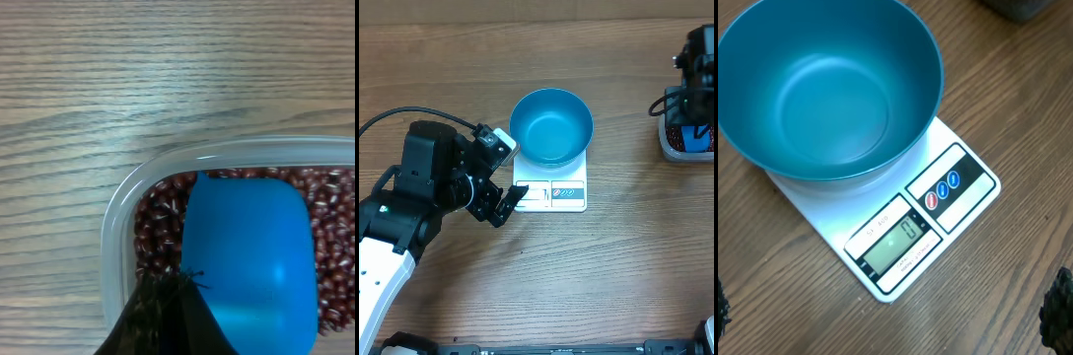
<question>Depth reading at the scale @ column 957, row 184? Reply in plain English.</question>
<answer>The estimated depth of the scale @ column 957, row 184 from the camera is 30.5cm.</answer>
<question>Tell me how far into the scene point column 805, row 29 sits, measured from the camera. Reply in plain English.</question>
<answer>The image puts point column 805, row 29 at a depth of 28.8cm.</answer>
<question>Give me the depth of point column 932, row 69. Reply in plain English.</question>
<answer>The camera sees point column 932, row 69 at a depth of 25.6cm.</answer>
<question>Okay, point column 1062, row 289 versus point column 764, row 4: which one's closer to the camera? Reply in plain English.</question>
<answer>Comparing how far point column 1062, row 289 and point column 764, row 4 are from the camera, the nearer is point column 1062, row 289.</answer>
